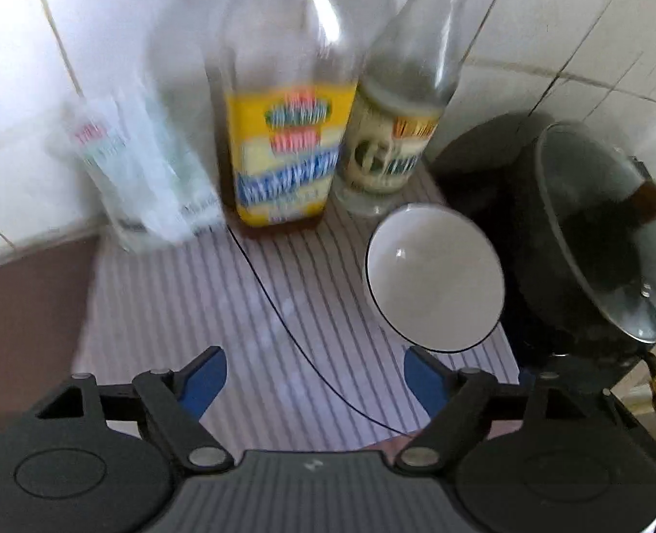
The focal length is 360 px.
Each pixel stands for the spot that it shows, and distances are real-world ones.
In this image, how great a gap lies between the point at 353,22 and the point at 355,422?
0.956ft

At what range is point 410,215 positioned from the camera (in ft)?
0.94

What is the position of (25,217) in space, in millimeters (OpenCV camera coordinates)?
(-288, -50, 253)

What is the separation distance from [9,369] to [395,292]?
14.38 inches

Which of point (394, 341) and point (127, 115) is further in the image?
point (394, 341)

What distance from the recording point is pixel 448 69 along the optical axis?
205 millimetres

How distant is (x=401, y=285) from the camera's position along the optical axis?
298 millimetres

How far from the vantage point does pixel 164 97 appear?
211 mm

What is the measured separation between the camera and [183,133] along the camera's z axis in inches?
9.30

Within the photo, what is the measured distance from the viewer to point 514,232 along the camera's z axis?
29.7 cm

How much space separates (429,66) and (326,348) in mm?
226

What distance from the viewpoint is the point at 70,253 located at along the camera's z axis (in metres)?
0.28

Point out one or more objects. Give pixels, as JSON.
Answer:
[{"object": "thin black wire", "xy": [287, 330]}]

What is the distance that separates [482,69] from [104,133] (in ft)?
1.08

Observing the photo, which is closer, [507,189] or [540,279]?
[540,279]

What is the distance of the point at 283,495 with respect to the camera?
50 millimetres

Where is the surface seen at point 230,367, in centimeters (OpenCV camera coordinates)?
(-7.7, 8.0, 27.1)
